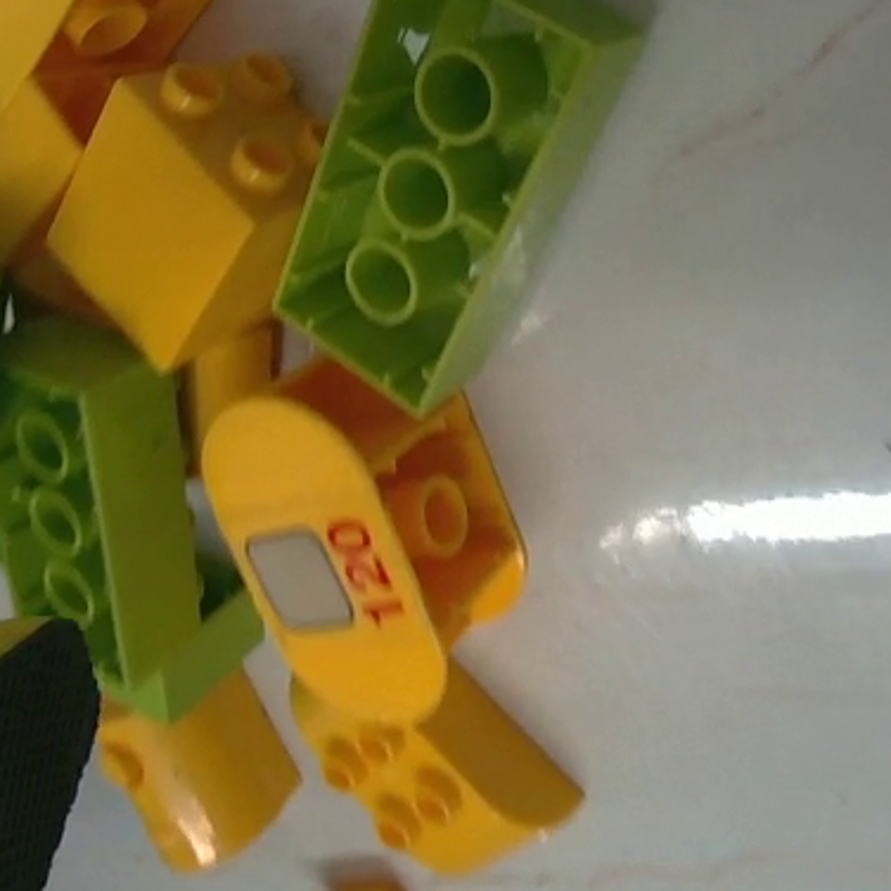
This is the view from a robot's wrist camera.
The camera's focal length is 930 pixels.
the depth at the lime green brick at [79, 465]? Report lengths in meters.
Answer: The lime green brick at [79, 465] sits about 0.162 m away.
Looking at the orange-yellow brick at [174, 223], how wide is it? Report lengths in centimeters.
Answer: Best guess: 3.5 cm.
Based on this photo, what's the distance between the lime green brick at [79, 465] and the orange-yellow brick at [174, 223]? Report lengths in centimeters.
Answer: Best guess: 4.9 cm.
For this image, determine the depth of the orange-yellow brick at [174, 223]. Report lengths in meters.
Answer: 0.144 m or so.
